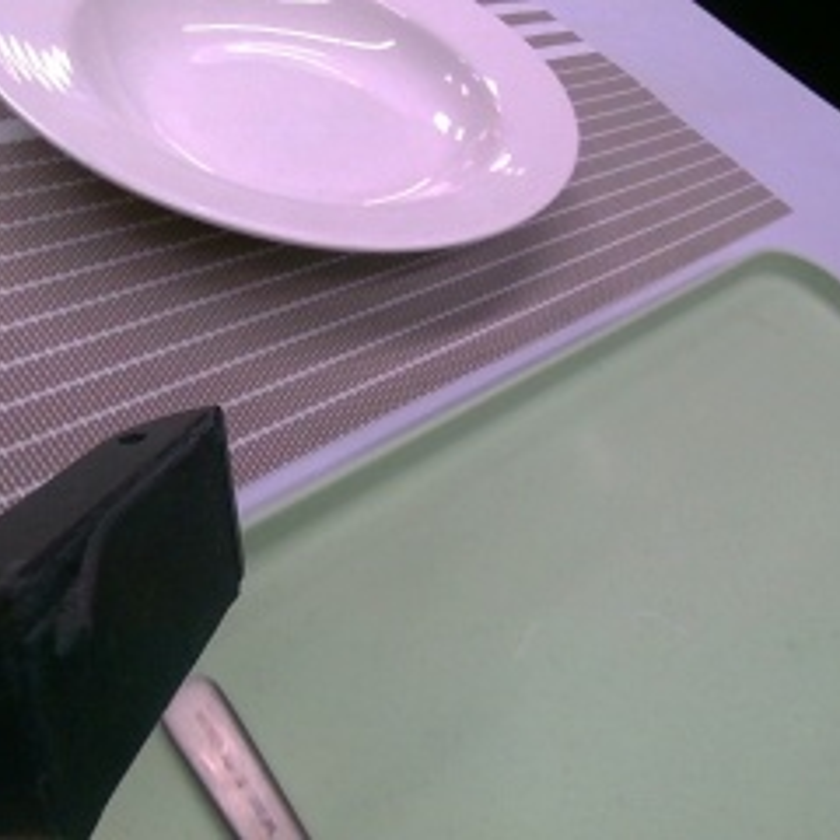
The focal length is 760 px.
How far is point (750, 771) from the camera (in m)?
0.20
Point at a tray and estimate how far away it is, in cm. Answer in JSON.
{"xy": [628, 621], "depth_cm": 21.5}
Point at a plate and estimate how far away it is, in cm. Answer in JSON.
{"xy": [327, 124], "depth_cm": 30.3}
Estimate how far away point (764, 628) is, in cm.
22.9
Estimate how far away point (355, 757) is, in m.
0.17
